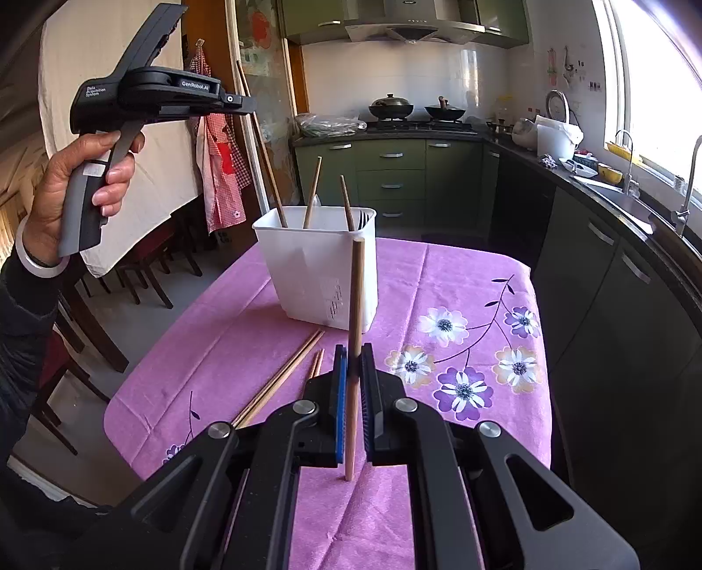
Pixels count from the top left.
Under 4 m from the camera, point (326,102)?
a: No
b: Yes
b

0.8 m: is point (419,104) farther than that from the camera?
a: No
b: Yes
b

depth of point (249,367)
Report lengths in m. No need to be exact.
0.3 m

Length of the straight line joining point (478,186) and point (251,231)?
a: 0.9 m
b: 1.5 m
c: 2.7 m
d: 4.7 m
b

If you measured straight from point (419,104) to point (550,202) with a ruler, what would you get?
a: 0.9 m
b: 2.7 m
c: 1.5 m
c

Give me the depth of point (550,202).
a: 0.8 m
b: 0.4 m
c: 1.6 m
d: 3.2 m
a

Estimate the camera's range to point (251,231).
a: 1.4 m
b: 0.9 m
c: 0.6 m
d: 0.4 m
a

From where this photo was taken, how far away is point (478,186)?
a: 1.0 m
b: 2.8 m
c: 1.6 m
c

